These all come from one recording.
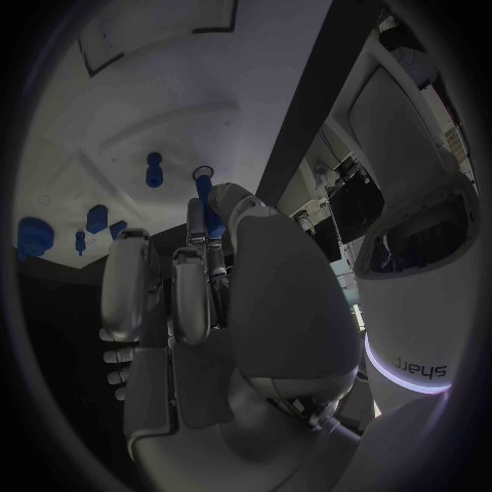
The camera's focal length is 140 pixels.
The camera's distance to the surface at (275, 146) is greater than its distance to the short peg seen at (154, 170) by six centimetres.
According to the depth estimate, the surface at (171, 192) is fourteen centimetres from the camera.
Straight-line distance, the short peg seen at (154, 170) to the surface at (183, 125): three centimetres.
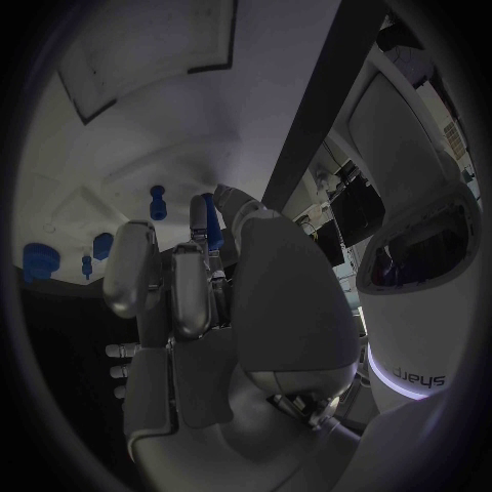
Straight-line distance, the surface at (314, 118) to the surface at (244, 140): seven centimetres.
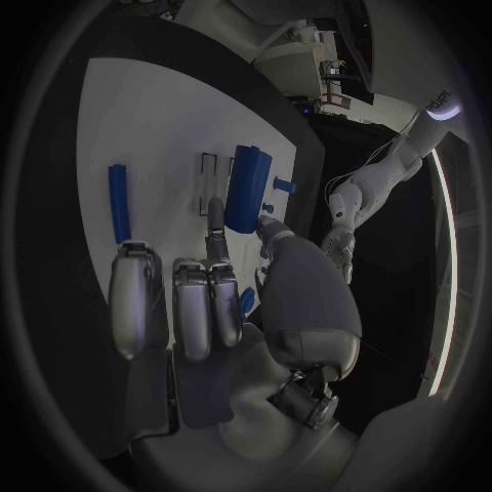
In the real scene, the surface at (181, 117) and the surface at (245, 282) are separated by twenty-six centimetres, point to point.
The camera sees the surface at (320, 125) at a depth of one hundred eighteen centimetres.
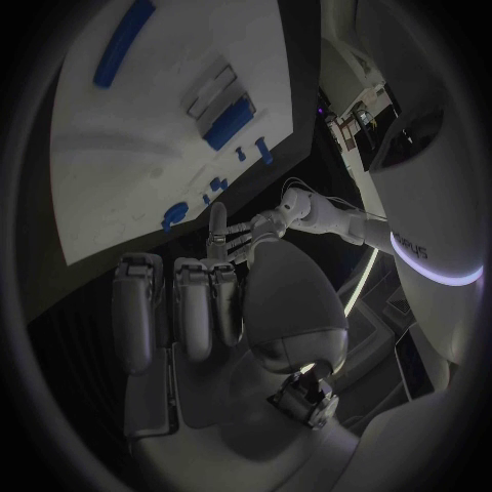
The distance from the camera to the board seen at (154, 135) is eleven centimetres.
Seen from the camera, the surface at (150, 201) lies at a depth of twenty centimetres.
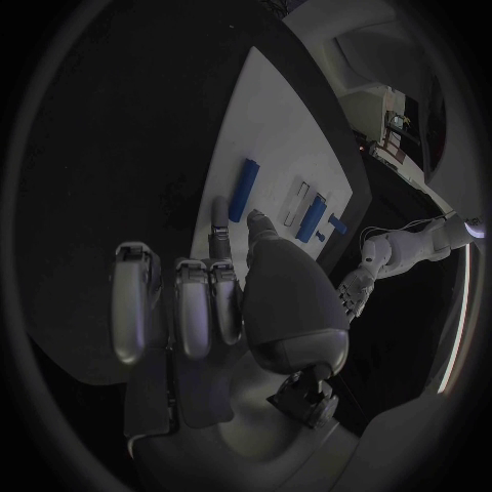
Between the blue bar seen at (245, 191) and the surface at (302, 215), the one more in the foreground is the blue bar seen at (245, 191).
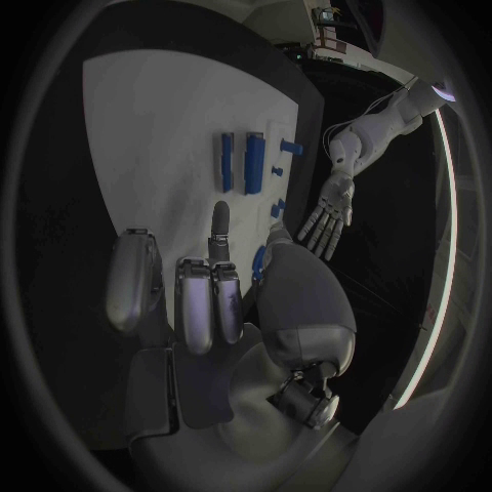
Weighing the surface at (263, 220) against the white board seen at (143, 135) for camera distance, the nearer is the white board seen at (143, 135).
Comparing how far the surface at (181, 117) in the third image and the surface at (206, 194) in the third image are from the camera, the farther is the surface at (206, 194) in the third image.
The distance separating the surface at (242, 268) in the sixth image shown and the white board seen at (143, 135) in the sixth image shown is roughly twenty-seven centimetres.
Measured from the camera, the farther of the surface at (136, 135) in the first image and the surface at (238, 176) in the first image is the surface at (238, 176) in the first image.
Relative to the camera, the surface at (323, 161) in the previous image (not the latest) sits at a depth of eighteen centimetres.
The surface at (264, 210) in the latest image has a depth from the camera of thirty-one centimetres.
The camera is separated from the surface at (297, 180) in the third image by thirty-six centimetres.
